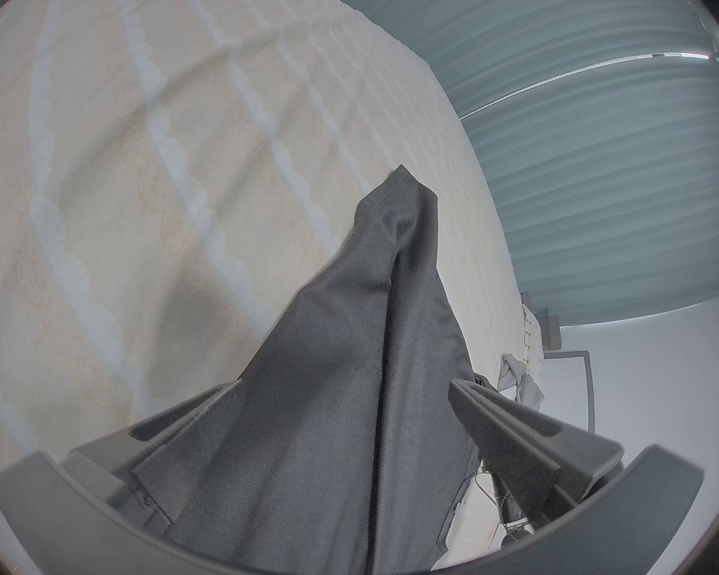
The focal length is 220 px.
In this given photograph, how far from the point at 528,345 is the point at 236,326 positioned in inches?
56.03

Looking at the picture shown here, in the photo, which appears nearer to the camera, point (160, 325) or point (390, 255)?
point (160, 325)

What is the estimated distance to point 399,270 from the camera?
0.703 ft

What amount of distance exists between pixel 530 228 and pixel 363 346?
158.1 centimetres

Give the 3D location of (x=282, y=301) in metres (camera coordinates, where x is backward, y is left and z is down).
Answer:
(-0.133, 0.048, 0.009)

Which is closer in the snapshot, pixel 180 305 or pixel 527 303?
pixel 180 305

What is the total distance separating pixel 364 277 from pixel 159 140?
6.65 inches

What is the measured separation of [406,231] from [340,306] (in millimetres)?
125

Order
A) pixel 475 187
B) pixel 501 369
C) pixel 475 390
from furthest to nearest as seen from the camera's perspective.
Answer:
pixel 475 187 → pixel 501 369 → pixel 475 390

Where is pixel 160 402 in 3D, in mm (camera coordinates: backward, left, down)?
(-76, 95, 58)

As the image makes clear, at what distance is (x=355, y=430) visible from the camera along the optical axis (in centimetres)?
15.4

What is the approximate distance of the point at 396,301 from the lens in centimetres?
20.5

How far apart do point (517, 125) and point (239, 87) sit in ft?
4.83

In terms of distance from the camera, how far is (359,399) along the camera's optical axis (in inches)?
6.34

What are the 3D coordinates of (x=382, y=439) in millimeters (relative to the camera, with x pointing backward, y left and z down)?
(-176, -22, 135)

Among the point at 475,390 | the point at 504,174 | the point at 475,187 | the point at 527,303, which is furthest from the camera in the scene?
the point at 527,303

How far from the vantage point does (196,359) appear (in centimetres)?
9.4

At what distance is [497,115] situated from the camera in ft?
3.06

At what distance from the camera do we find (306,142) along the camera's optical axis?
6.30 inches

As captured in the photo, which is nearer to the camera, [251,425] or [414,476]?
[251,425]

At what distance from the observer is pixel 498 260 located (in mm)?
745

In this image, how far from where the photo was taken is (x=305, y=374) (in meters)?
0.13

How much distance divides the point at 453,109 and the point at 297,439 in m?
1.30
